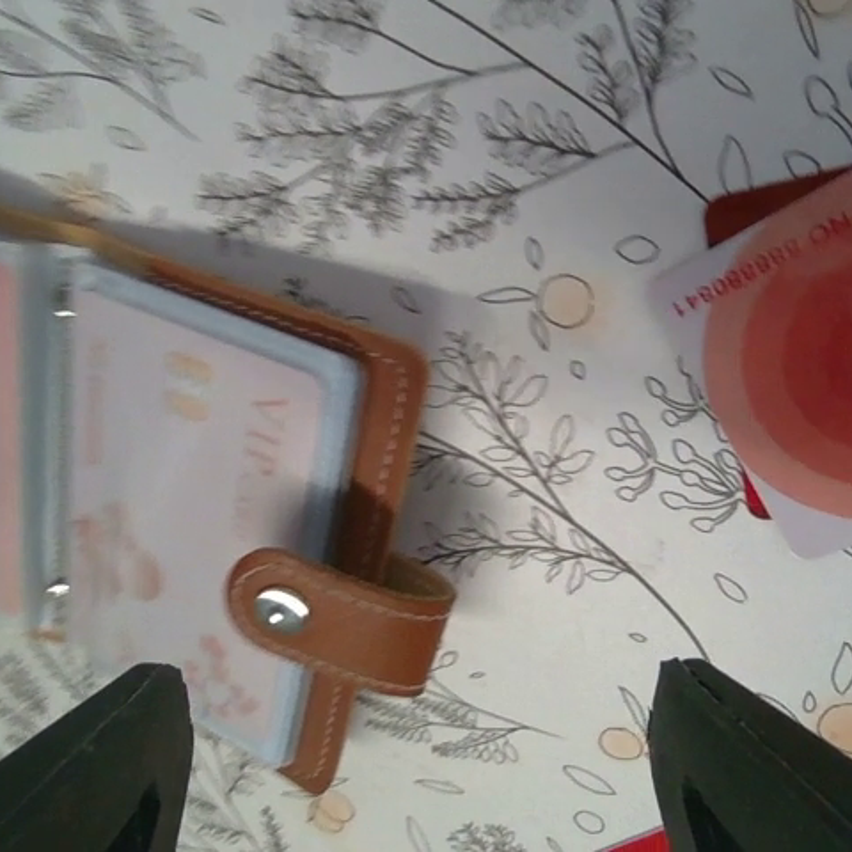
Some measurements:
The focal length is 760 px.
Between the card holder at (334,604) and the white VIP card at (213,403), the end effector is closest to the card holder.
